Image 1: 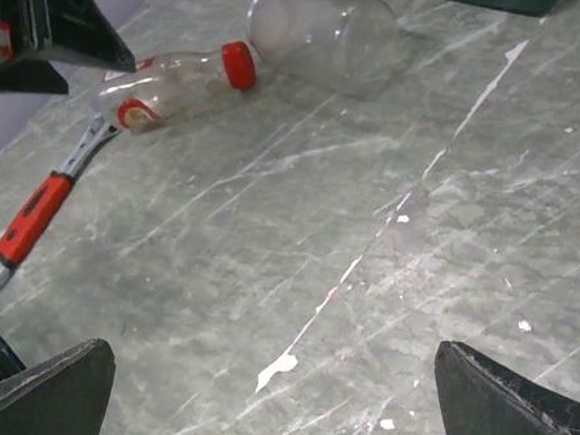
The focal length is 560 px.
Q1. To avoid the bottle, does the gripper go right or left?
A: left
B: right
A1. B: right

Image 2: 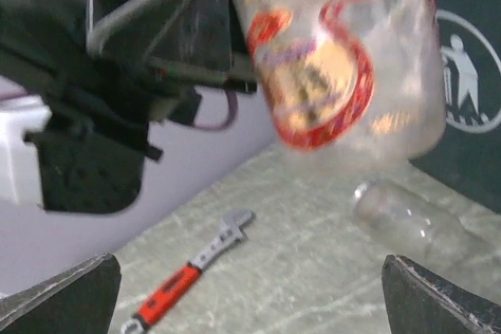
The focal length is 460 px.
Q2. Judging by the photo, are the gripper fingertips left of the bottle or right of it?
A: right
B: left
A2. B: left

